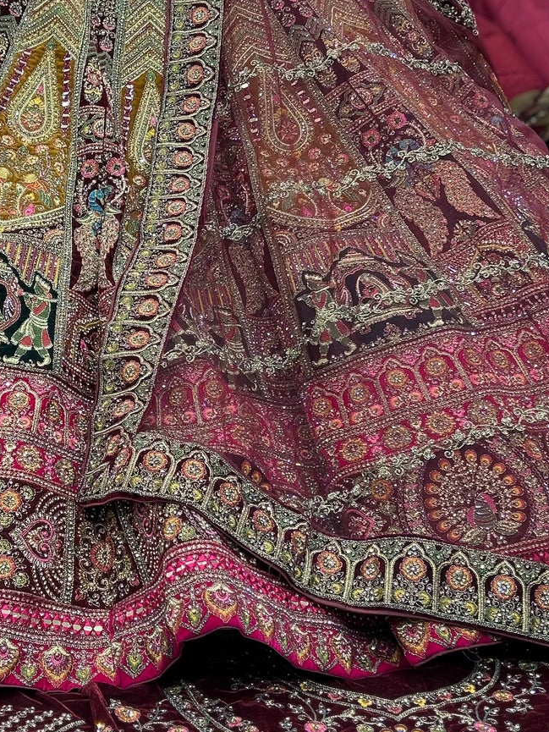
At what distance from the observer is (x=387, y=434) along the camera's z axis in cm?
142

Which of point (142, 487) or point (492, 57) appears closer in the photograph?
point (142, 487)

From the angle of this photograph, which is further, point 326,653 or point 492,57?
point 492,57

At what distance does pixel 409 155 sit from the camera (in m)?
1.60

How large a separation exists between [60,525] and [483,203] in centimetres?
64

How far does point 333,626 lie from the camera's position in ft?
4.29

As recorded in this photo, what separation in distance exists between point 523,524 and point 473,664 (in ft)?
0.50

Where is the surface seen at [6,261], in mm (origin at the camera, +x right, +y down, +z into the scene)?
(-309, -121, 1482)

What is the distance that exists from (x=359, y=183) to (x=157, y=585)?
59 cm

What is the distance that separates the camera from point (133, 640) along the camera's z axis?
50.2 inches

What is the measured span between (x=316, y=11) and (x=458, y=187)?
0.32 meters

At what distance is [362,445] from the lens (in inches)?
56.0

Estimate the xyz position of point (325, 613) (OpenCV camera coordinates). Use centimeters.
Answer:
(5, 25, 132)

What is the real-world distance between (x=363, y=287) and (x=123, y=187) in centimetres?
31

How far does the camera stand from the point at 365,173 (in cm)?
160

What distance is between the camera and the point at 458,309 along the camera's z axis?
1501 millimetres

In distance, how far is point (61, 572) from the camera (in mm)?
1323

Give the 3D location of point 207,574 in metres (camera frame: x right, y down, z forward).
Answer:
(-0.06, 0.19, 1.23)

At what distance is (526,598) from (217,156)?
649 mm

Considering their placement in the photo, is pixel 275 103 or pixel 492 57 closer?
pixel 275 103

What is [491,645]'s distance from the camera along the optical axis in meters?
1.40

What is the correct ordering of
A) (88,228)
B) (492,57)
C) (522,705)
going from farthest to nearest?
1. (492,57)
2. (88,228)
3. (522,705)

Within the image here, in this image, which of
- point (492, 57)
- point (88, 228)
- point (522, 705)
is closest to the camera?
point (522, 705)
